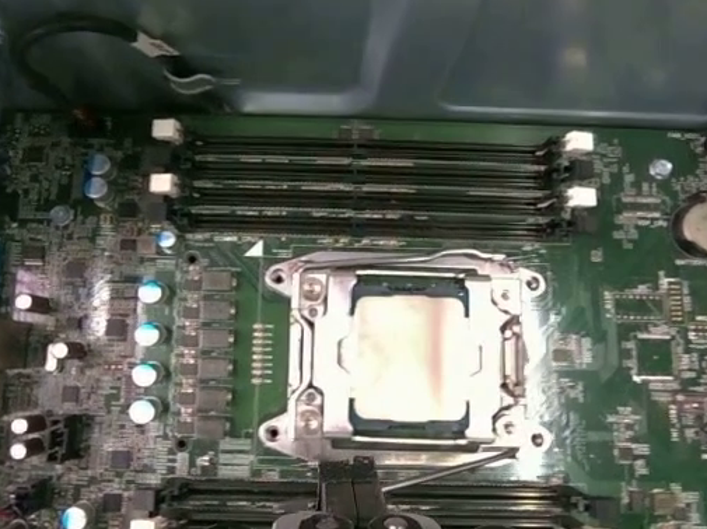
Quick one: depth of the point at column 254, row 213?
(A) 297 mm (B) 627 mm (C) 432 mm (D) 205 mm
(D) 205 mm

Say how far the point at column 261, row 53 is from the point at column 175, row 210.
(A) 60 mm (B) 42 mm
(A) 60 mm

Quick one: depth of the cpu cover at column 504, row 346?
(A) 123 mm (B) 200 mm
(B) 200 mm

Tell me: the point at column 261, row 53 or the point at column 392, row 156, which is nearer the camera?
(A) the point at column 392, row 156 (B) the point at column 261, row 53
(B) the point at column 261, row 53

Depth of the thin locking lever at column 458, row 468 from the viewer?
(A) 195 mm (B) 326 mm
(A) 195 mm

Tell me the depth offset from the point at column 16, row 449 to the point at column 403, row 146.
(A) 60 mm (B) 39 mm (C) 141 mm (D) 92 mm
(B) 39 mm

